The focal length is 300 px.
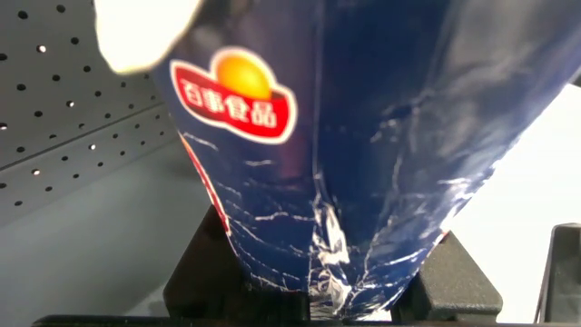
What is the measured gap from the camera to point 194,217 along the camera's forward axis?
0.291m
